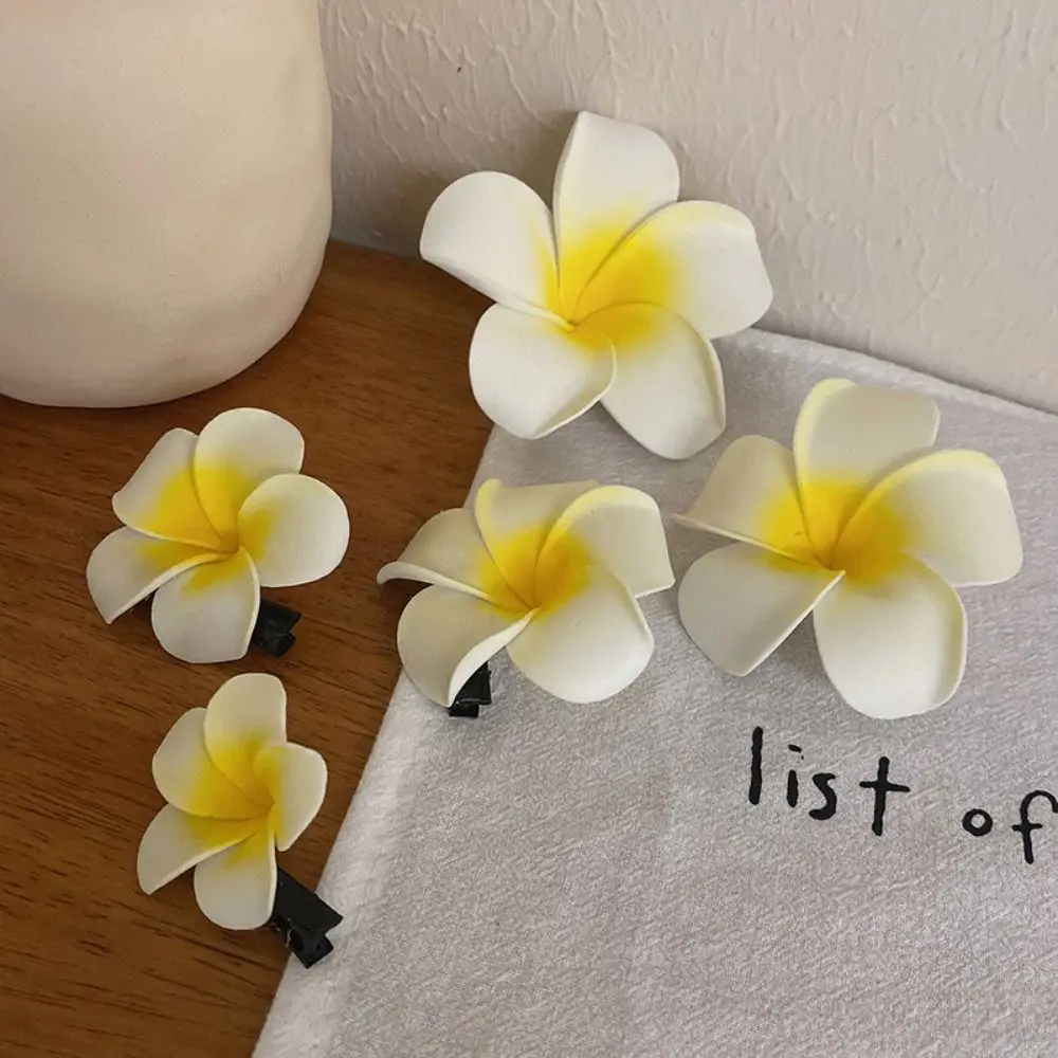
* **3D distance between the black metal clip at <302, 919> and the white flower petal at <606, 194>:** 19 cm
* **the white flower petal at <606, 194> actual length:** 5 cm
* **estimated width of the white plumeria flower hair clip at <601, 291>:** 8 cm
